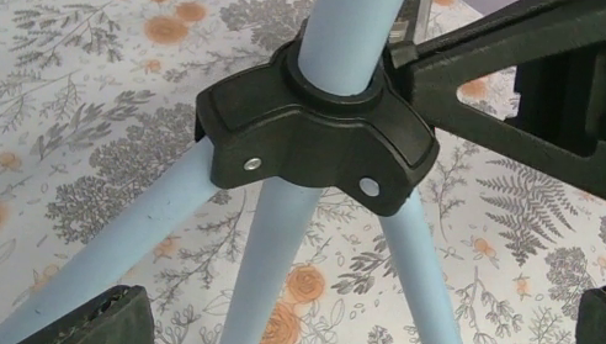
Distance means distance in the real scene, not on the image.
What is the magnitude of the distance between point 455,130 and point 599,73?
50 millimetres

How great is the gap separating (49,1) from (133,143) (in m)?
0.19

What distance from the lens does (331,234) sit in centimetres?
42.2

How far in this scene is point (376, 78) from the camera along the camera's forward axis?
135mm

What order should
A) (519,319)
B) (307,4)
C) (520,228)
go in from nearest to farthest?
(519,319) < (520,228) < (307,4)

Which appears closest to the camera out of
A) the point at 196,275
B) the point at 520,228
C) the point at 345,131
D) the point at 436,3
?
the point at 345,131

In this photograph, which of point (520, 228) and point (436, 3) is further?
point (436, 3)

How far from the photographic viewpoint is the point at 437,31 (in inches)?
24.80

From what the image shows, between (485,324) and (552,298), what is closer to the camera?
(485,324)

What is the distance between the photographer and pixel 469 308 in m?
0.41

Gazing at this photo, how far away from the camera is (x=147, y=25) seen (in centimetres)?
52.0

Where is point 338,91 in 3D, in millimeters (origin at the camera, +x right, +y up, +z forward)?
(9, 20, 129)

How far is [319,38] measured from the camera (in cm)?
12.3

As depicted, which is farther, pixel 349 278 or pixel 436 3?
pixel 436 3

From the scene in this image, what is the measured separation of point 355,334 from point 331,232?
3.19 inches

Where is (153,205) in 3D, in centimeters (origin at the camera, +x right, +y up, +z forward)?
(-3.8, -0.8, 14.3)

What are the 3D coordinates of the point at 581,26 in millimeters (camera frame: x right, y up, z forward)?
(82, 42, 146)

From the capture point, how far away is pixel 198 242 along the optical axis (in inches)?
15.54

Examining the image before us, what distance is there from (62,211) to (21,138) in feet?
0.24

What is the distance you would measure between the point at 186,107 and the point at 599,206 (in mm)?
406

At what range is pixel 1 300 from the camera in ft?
1.13

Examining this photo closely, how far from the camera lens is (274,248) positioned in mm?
189

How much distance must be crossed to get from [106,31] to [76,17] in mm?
31
